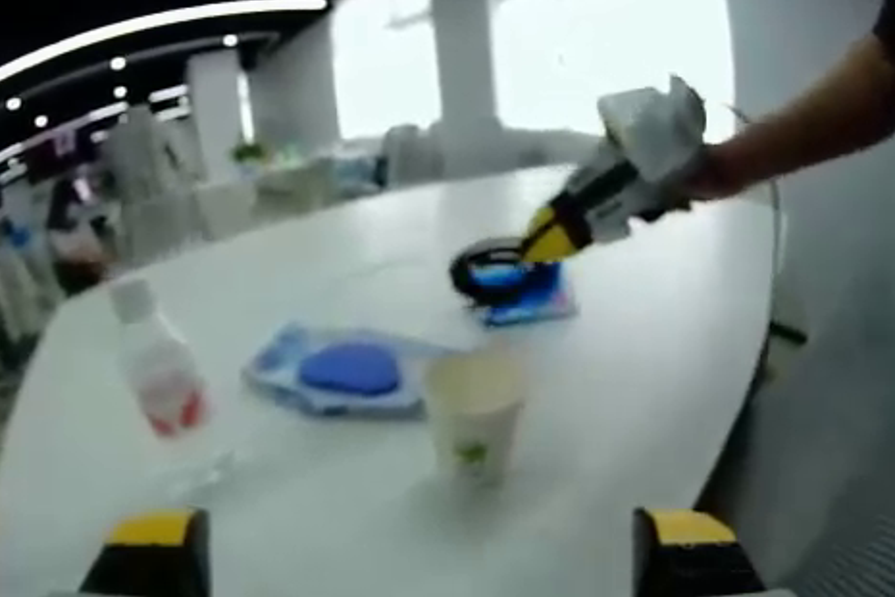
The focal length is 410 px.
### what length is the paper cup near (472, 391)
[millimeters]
93

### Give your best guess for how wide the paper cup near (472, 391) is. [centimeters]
5.7

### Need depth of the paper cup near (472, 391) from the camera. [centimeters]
26.3

